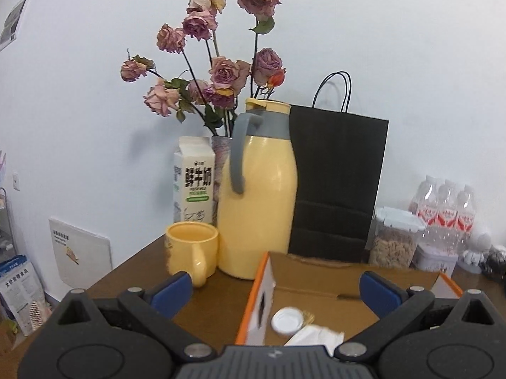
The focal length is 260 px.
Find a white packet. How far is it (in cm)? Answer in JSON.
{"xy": [317, 336], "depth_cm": 30.1}
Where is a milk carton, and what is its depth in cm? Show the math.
Position in the image: (193, 181)
Opposite edges: (173, 179), (214, 180)
Size in the image = √((214 - 173)² + (180 - 179)²) = 41 px
Actual size ≈ 8.9 cm
Distance from the camera = focal length × actual size / size in the image = 260 × 8.9 / 41 = 56.4 cm
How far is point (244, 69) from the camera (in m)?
0.44
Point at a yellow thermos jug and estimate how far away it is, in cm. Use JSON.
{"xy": [259, 199], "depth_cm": 43.2}
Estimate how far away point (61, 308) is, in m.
0.07
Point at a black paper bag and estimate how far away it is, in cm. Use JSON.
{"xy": [336, 184], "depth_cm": 55.1}
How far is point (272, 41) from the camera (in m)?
0.59
